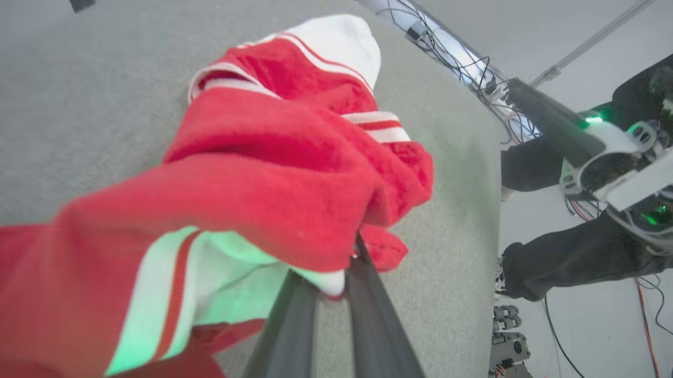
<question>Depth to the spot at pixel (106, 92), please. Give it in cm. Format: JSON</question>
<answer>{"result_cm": 18.7}</answer>
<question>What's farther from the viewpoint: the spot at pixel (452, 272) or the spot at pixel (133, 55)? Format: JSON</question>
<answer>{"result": "spot at pixel (452, 272)"}</answer>
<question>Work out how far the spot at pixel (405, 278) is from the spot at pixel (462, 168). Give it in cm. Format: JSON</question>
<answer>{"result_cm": 18.0}</answer>
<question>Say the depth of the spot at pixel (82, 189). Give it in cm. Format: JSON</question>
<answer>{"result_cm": 15.3}</answer>
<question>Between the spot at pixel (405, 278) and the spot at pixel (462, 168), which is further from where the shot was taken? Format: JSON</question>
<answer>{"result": "spot at pixel (462, 168)"}</answer>
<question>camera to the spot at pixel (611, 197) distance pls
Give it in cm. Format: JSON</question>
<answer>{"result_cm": 21.3}</answer>
